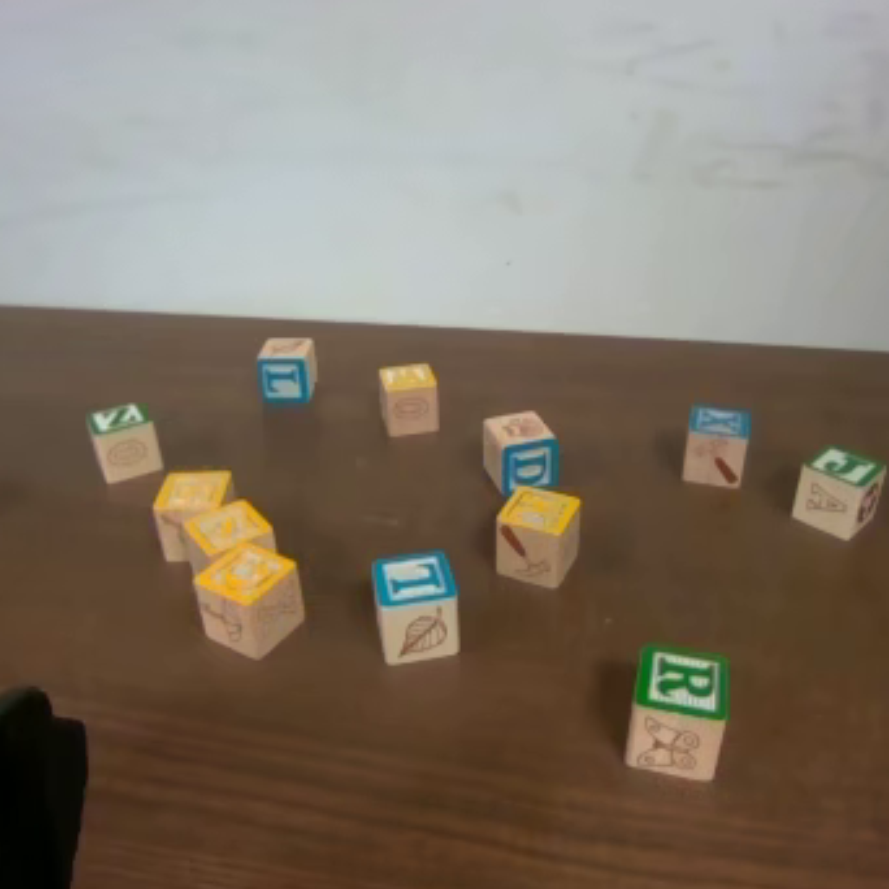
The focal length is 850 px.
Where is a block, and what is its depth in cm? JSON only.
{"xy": [679, 703], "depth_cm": 28.0}
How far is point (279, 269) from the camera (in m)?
0.656
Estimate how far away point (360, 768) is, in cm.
29.9
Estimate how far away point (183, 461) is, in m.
0.487
